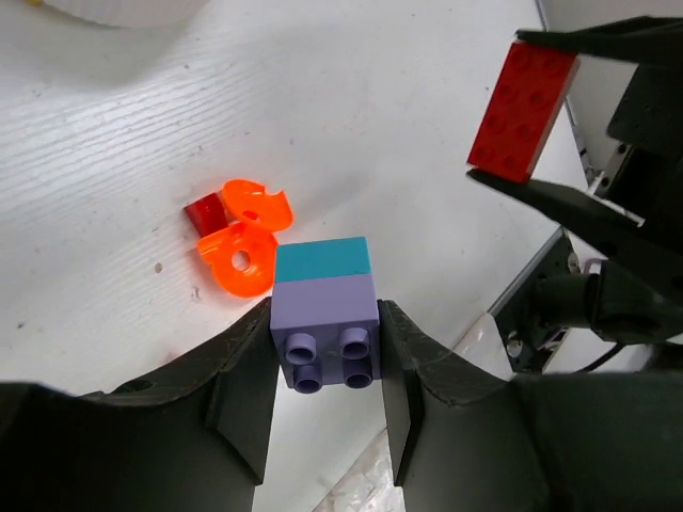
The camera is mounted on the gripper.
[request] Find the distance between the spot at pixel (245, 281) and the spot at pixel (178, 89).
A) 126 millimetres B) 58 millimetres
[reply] A
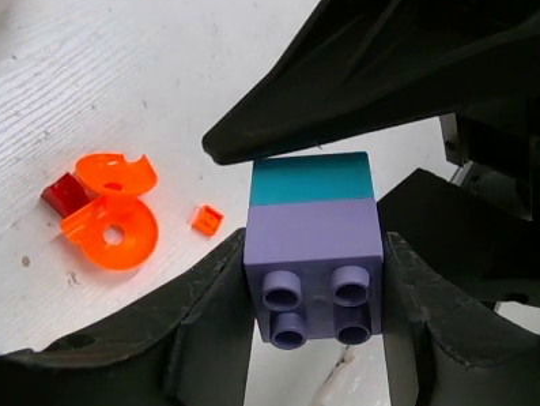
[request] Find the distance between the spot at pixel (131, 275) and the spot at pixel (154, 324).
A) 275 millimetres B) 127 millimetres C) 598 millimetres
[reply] A
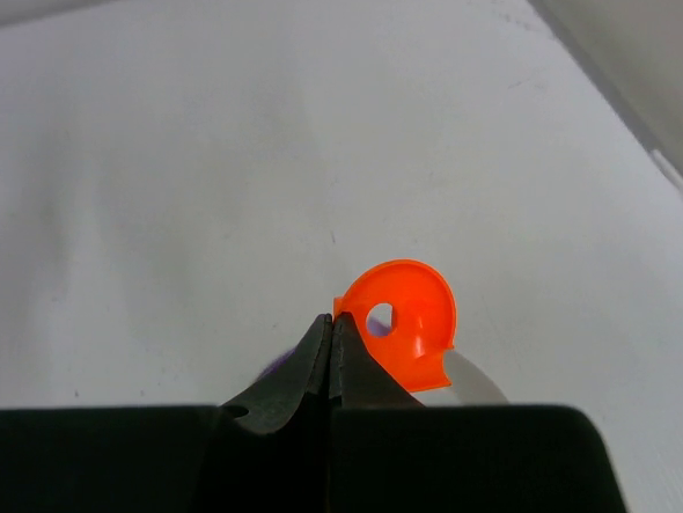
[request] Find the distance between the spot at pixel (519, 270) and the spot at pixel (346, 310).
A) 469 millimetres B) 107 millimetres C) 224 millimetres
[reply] C
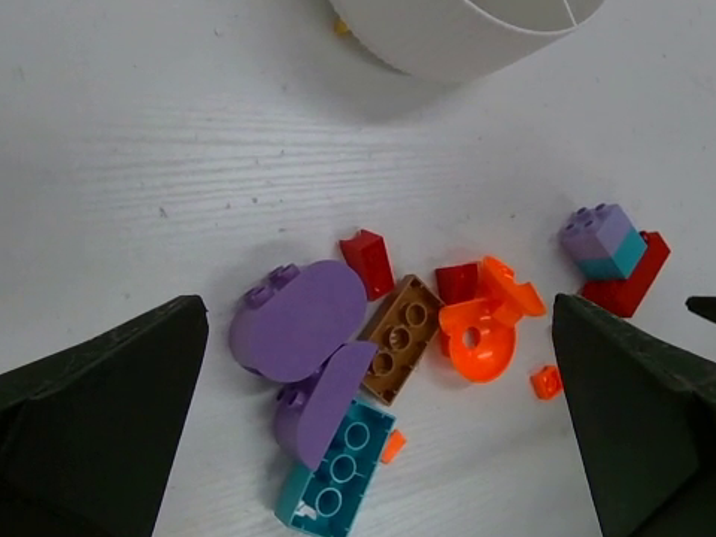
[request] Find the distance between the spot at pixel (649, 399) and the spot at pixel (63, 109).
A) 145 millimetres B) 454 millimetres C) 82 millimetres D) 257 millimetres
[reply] D
